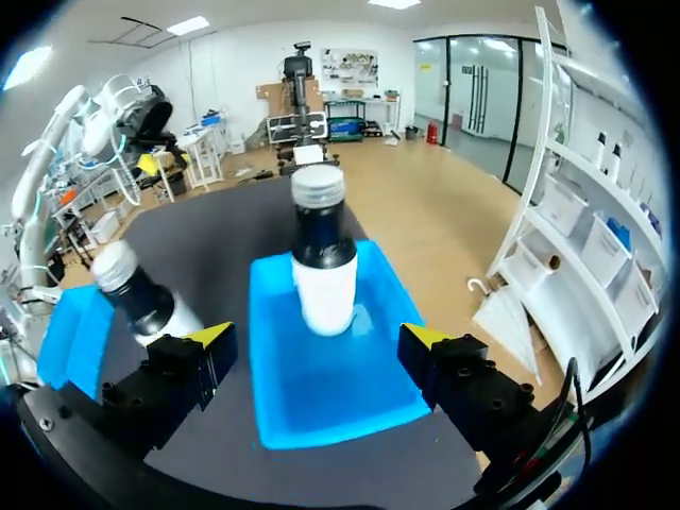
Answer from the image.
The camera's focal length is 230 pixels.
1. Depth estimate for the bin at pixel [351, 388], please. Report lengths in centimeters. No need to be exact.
22 centimeters
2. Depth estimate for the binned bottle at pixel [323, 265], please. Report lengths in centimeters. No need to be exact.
19 centimeters
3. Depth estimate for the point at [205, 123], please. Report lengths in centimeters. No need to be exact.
237 centimeters
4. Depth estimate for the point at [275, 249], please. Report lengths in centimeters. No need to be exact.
41 centimeters
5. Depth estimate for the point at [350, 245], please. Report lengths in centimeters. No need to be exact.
20 centimeters
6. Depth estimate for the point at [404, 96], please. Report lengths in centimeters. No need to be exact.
377 centimeters
